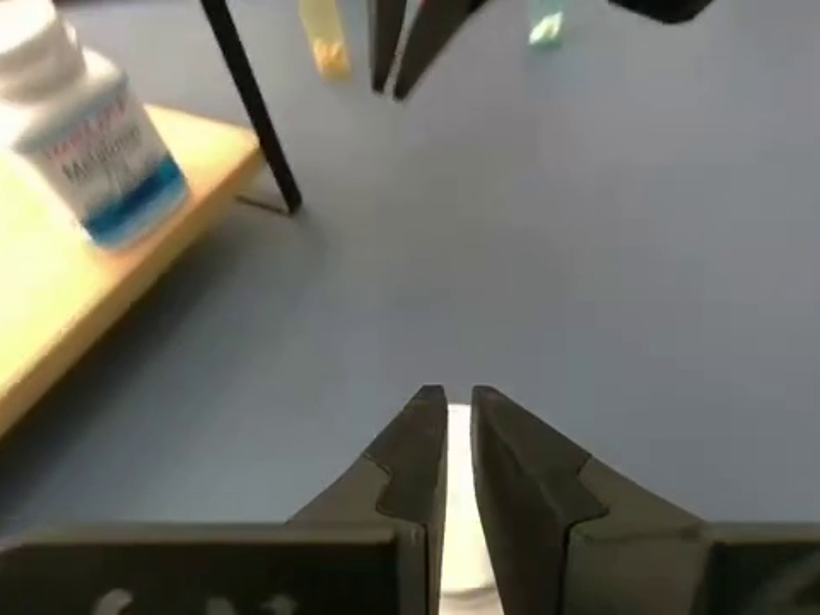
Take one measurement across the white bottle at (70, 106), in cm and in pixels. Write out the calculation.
Real span ~ 4.7 cm
Endpoints: (19, 160), (112, 65)
Span in pixels = sqrt((112 - 19)**2 + (160 - 65)**2) = 133 px
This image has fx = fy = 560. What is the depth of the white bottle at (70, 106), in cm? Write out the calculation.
Depth = focal length * real span / span in pixels = 560 * 4.7 / 133 = 19.8 cm
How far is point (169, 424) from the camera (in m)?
0.236
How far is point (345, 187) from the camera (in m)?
0.308
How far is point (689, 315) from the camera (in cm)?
23.0
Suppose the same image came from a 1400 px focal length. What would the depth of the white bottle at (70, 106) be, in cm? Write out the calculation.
Depth = focal length * real span / span in pixels = 1400 * 4.7 / 133 = 49.5 cm
